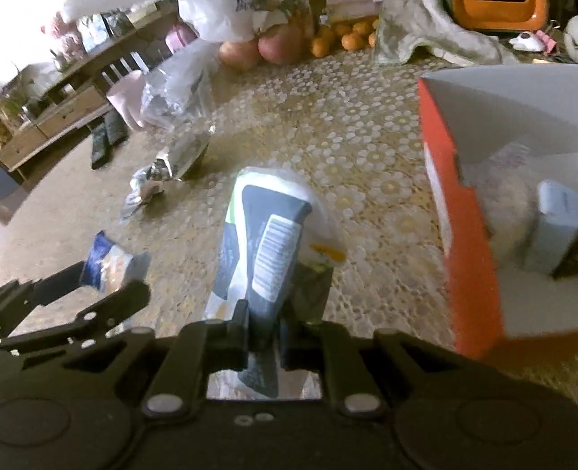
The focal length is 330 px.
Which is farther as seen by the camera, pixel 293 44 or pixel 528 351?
pixel 293 44

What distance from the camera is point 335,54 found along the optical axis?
501mm

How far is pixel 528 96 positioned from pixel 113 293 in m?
0.357

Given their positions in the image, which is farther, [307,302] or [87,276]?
[87,276]

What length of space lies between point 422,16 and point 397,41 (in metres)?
0.069

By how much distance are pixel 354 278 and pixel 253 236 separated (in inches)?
6.83

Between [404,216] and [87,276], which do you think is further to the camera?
[404,216]

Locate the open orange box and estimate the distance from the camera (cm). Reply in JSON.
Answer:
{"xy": [466, 236], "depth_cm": 18.0}

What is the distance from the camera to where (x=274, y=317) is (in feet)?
0.360

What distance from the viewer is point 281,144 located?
40.8 cm

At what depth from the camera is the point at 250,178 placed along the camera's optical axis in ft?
0.444

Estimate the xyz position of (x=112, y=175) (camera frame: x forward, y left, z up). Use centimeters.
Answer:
(51.7, 30.4, 10.4)

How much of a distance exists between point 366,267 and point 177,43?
5.467ft

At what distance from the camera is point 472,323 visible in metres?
0.173

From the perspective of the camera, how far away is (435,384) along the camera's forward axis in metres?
0.060

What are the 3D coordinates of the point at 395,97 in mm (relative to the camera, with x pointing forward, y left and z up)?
(392, -140, 175)

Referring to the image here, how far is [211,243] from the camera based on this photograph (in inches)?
13.89

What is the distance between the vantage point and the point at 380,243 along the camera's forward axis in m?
0.289
